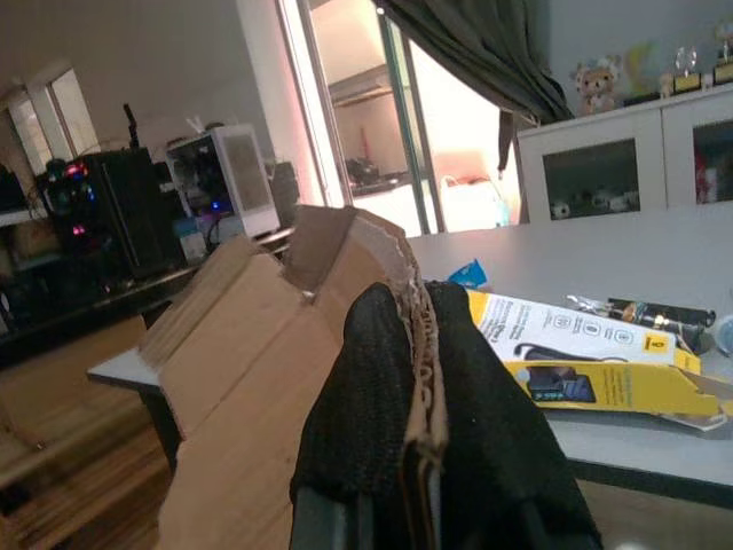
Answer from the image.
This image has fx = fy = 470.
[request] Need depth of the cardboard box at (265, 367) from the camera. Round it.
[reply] Its depth is about 21 centimetres.
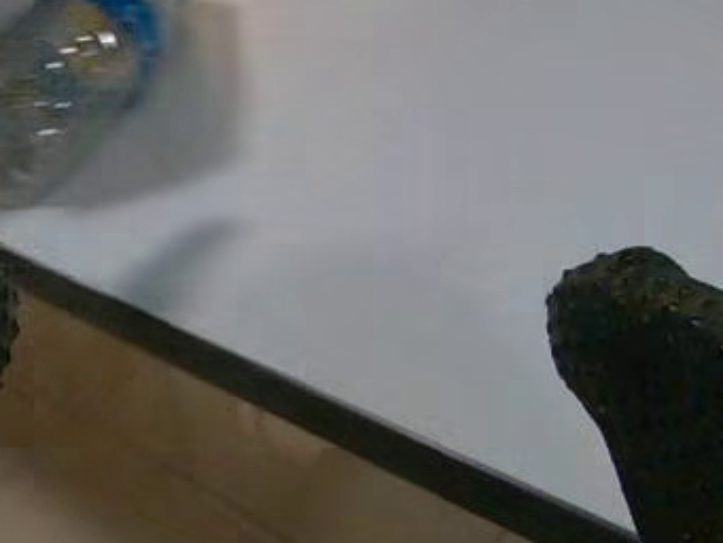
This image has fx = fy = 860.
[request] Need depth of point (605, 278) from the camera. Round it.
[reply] Its depth is about 10 centimetres.
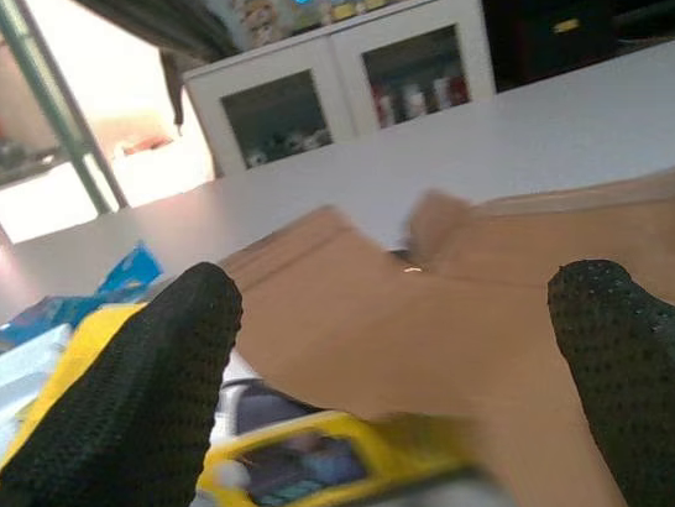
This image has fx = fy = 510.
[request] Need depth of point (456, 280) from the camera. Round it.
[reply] Its depth is about 25 centimetres.
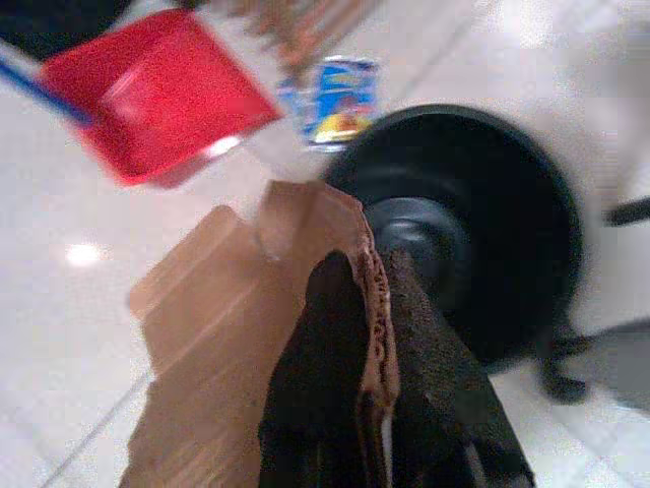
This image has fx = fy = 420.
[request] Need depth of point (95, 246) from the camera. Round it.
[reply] Its depth is about 65 centimetres.
